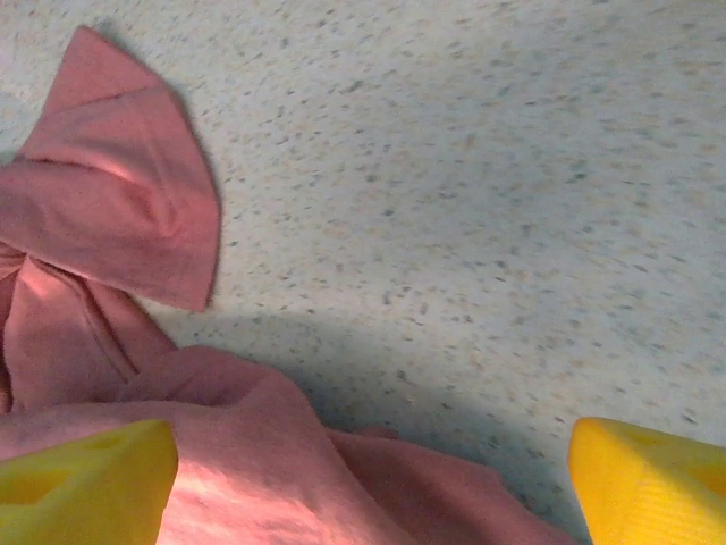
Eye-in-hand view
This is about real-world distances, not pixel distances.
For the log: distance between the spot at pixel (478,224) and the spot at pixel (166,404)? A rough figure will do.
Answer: 14 cm
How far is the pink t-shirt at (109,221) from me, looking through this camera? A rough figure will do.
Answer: 22 cm
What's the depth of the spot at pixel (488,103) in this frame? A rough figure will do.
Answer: 18 cm
